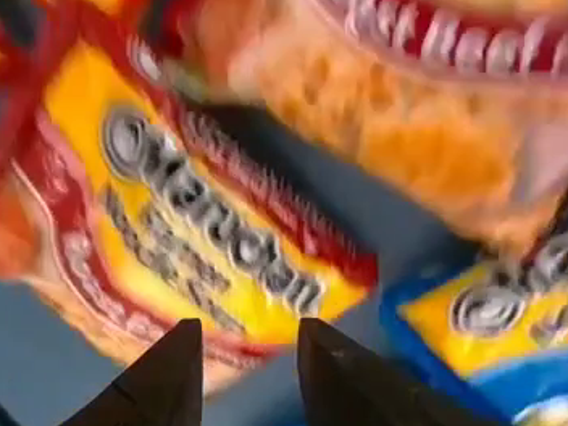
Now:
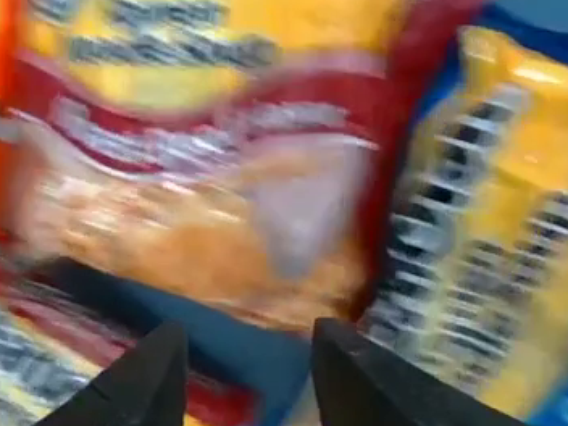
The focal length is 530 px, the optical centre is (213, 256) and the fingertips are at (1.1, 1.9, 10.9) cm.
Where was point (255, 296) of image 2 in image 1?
[475, 209]
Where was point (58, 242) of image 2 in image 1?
[259, 93]
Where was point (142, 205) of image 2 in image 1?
[382, 91]
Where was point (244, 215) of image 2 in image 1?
[505, 140]
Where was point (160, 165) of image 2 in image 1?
[418, 58]
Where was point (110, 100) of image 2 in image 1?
out of view
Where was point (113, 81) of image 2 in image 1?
out of view
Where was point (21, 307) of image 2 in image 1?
[201, 151]
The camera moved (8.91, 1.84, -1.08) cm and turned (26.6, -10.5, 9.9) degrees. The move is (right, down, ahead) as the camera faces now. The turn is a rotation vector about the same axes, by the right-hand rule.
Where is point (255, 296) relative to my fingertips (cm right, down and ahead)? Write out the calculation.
In image 1: (475, 209)
Lens distortion: small
Corrected for the turn = (475, 209) rotated by (-26.6, 10.5, -9.9) degrees = (637, 410)
Disparity in x = 637 − 255 = 382 px
Pixels from centre = 637 − 213 = 424 px
Depth = (focal length × move right − pixels from centre × move ahead) / disparity = (530 × 8.91 − 424 × (-1.08)) / 382 = (4722.3 − (-457.92)) / 382 = 5180.22 / 382 = 13.6 cm
Right of the camera = (x − centre x) × depth / focal length = (255 − 213) × 13.6 / 530 = 1.1 cm
Down from the camera = (y − centre y) × depth / focal length = (296 − 256) × 13.6 / 530 = 1.0 cm
Offset = (right, down, depth) − fingertips = (1.1, 1.0, 13.6) − (1.1, 1.9, 10.9) = (0.0, -0.9, 2.7) cm
If I closed now, would that point be between the fingertips? no
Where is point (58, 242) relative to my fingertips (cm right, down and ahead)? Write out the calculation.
In image 1: (259, 93)
Lens distortion: small
Corrected for the turn = (259, 93) rotated by (-26.6, 10.5, -9.9) degrees = (350, 329)
Disparity in x = 350 − 58 = 292 px
Pixels from centre = 350 − 213 = 137 px
Depth = (focal length × move right − pixels from centre × move ahead) / disparity = (530 × 8.91 − 137 × (-1.08)) / 292 = (4722.3 − (-147.96)) / 292 = 4870.26 / 292 = 16.7 cm
Right of the camera = (x − centre x) × depth / focal length = (58 − 213) × 16.7 / 530 = -4.9 cm
Down from the camera = (y − centre y) × depth / focal length = (242 − 256) × 16.7 / 530 = -0.4 cm
Offset = (right, down, depth) − fingertips = (-4.9, -0.4, 16.7) − (1.1, 1.9, 10.9) = (-6.0, -2.3, 5.8) cm
If I closed now, would that point be between the fingertips? no
